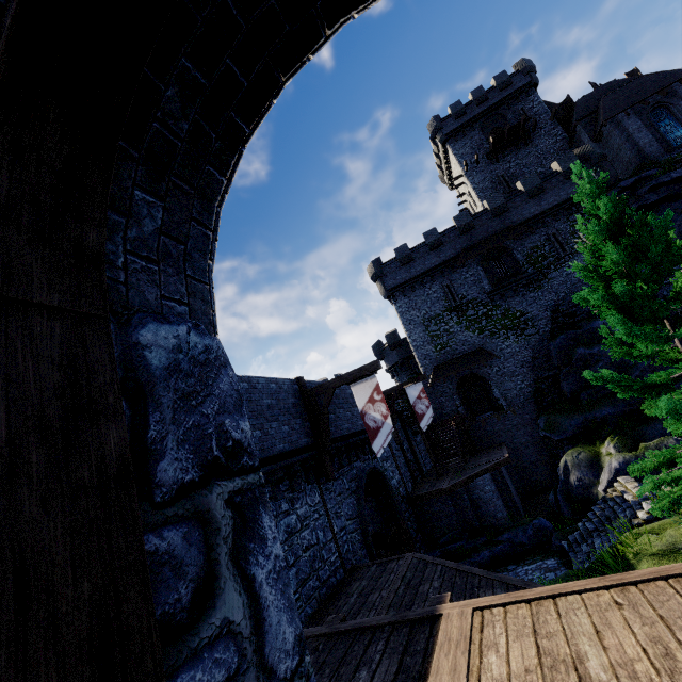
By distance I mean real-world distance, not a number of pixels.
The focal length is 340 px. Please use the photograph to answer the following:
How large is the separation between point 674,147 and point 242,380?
119ft

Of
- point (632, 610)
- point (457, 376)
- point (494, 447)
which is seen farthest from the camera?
point (457, 376)

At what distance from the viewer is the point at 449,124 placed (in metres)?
39.0

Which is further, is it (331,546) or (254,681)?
(331,546)

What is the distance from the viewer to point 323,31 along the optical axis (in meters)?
1.92

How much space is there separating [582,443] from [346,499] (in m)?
15.8

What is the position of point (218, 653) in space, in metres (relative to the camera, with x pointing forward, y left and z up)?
(1.20, 0.43, -1.10)

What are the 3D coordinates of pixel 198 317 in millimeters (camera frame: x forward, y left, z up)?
(1860, 776, 131)

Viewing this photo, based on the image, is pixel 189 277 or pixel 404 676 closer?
pixel 189 277

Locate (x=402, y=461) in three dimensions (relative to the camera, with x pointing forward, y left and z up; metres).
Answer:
(22.36, -4.02, -7.93)

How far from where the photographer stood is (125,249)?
1559 millimetres

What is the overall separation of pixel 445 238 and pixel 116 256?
110ft

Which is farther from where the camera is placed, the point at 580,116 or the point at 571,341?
the point at 580,116

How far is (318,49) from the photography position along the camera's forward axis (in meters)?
1.99

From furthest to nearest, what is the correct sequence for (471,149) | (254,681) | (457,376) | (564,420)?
(471,149) → (457,376) → (564,420) → (254,681)

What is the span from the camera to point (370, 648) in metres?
3.45

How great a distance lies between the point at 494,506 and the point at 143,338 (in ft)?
74.5

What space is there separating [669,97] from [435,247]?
20424 mm

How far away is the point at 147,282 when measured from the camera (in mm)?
1618

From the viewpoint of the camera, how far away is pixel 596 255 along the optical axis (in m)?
7.28

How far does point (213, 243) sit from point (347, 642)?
4.28 meters

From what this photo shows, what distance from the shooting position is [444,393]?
1193 inches

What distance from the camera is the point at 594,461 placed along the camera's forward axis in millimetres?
19453
